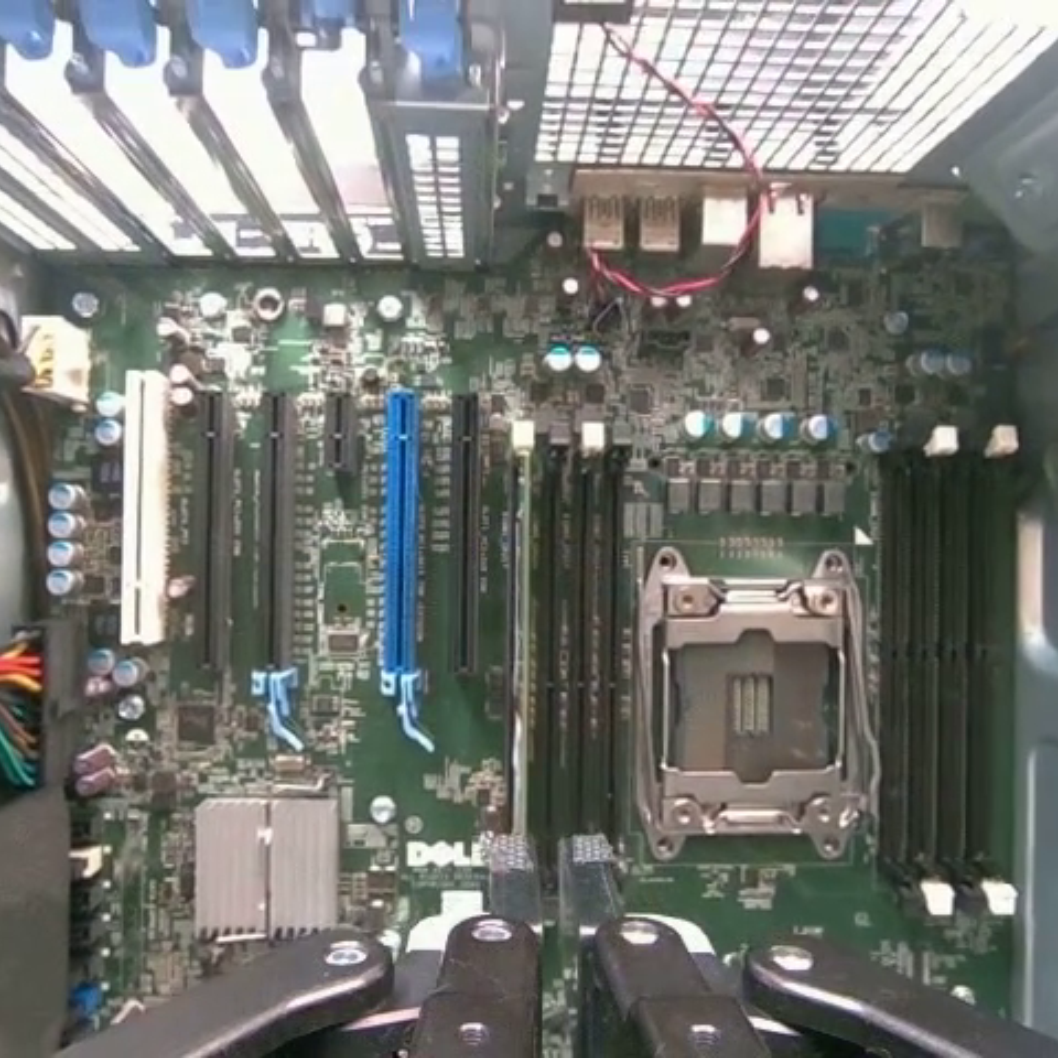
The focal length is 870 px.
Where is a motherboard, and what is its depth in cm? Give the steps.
Location: (435, 560)
Edges: (91, 633), (1008, 626)
Apparent size = √((1008 - 91)² + (633 - 626)²) = 917 px
True size ≈ 30.6 cm
Distance = focal length × true size / apparent size = 870 × 30.6 / 917 = 29.0 cm
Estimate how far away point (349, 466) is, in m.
0.278
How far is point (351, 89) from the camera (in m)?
0.183
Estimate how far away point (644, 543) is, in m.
0.290
